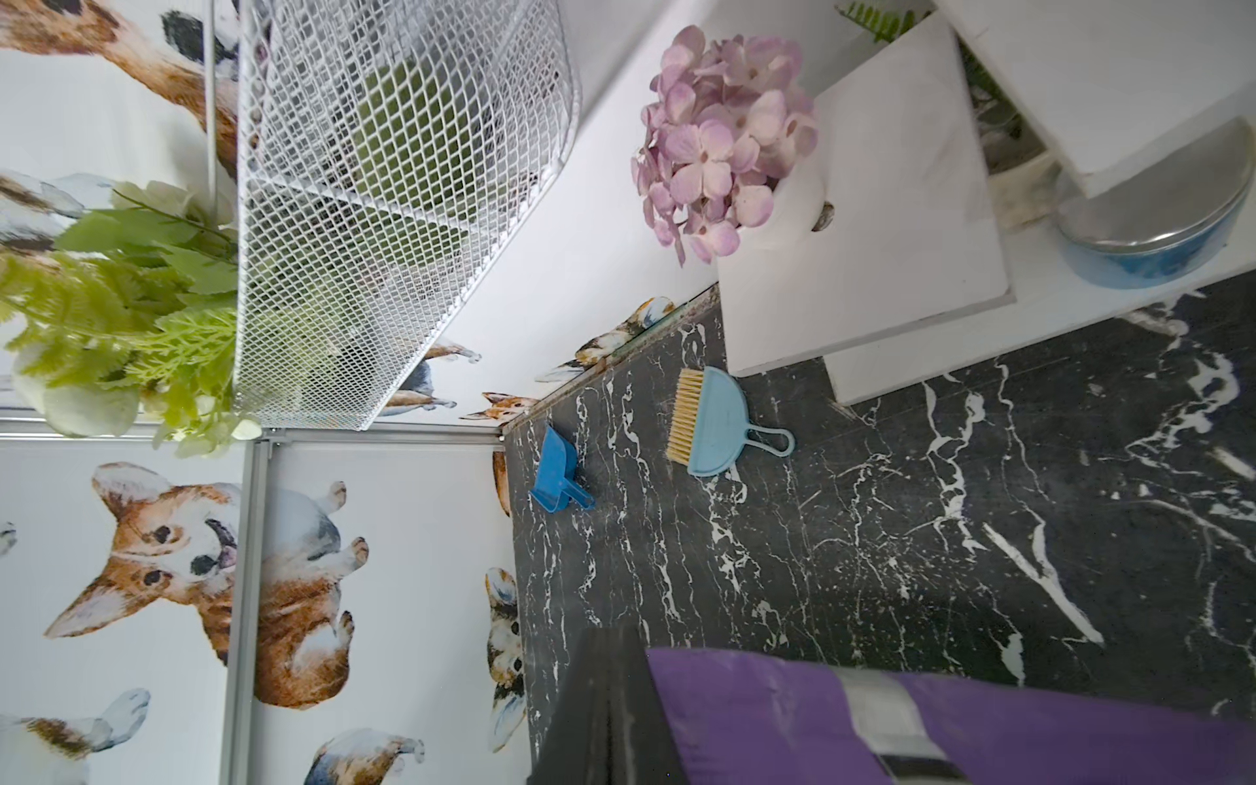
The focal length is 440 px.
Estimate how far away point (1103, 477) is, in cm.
28.0
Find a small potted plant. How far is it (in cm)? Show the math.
Position in the image: (730, 123)
Opposite edges: (639, 149), (817, 134)
Size in pixels = sqrt((817 - 639)^2 + (149 - 134)^2) = 179 px
True size: about 8.7 cm
Depth = focal length * true size / size in pixels = 440 * 8.7 / 179 = 21.4 cm
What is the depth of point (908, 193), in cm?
23.3
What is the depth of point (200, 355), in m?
0.242
